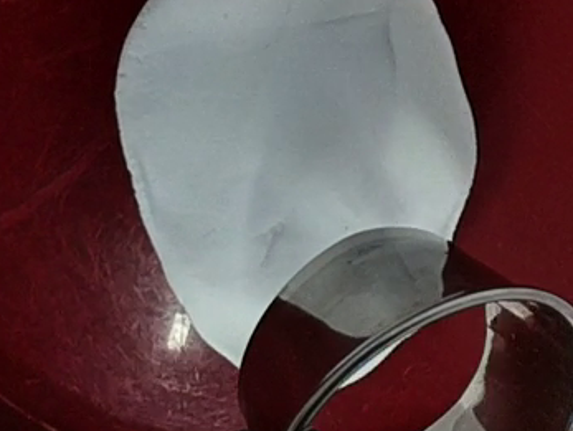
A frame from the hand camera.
<question>what depth is the spot at column 365, row 321 at
A) 6 cm B) 15 cm C) 9 cm</question>
<answer>C) 9 cm</answer>
<question>what depth is the spot at column 70, row 142 at
A) 4 cm B) 15 cm C) 8 cm D) 2 cm</question>
<answer>B) 15 cm</answer>
<question>what depth is the spot at column 202, row 20 at
A) 13 cm B) 9 cm</question>
<answer>A) 13 cm</answer>
<question>what depth is the spot at column 78, row 329 at
A) 57 cm B) 31 cm C) 17 cm</question>
<answer>C) 17 cm</answer>
<question>what depth is the spot at column 413, row 4 at
A) 8 cm B) 14 cm</question>
<answer>B) 14 cm</answer>
